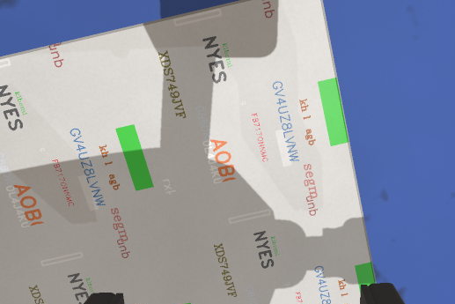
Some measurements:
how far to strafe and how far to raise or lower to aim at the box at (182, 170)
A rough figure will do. left by 2 centimetres, up by 3 centimetres
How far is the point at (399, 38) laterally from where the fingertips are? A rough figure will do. right by 6 centimetres
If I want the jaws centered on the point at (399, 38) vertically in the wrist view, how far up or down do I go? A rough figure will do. up by 7 centimetres
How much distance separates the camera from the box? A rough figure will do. 14 centimetres
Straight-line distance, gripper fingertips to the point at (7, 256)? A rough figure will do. 9 centimetres
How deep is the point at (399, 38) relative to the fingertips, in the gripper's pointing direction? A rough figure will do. 9 centimetres
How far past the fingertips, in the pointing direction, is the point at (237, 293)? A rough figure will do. 3 centimetres
